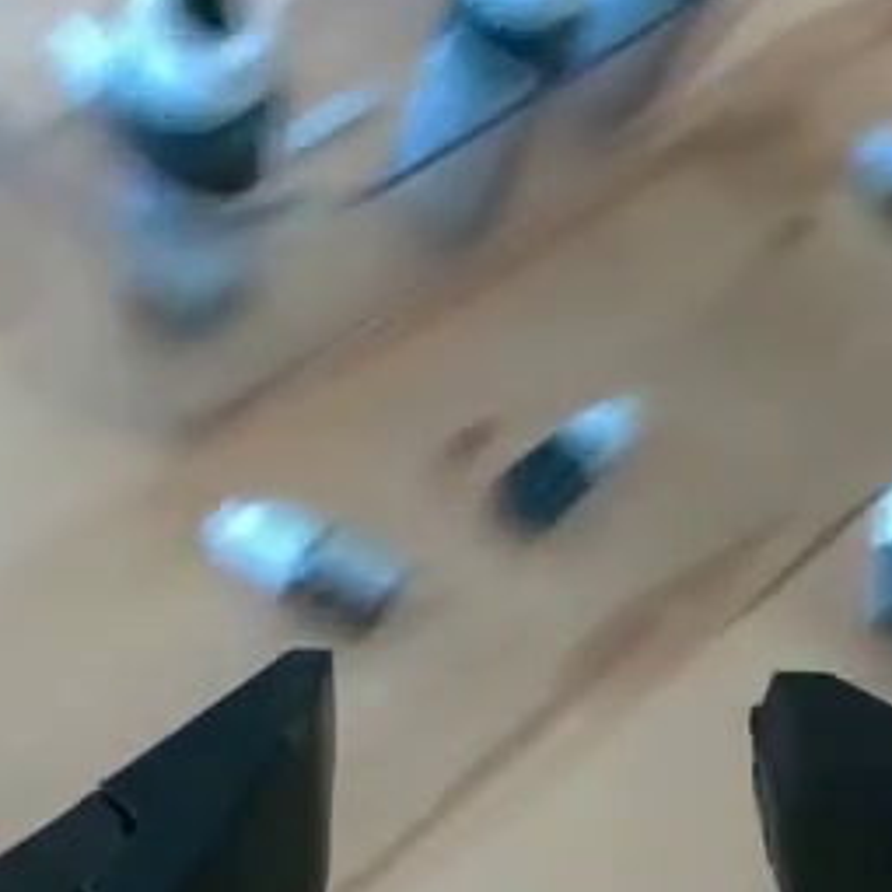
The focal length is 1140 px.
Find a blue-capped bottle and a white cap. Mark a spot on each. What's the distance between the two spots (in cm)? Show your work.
Blue-capped bottle: at (494, 61), depth ≈ 26.8 cm
White cap: at (260, 533), depth ≈ 27.5 cm
Offset in the image plane ≈ 12.6 cm
Depth offset = 27.5 - 26.8 = 0.7 cm
Straight-line distance = sqrt(offset in the image plane^2 + depth offset^2) = sqrt(12.6^2 + 0.7^2) = 12.6 cm
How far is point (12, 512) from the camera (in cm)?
27.6
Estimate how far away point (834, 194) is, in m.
0.38
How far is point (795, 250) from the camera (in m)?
0.37
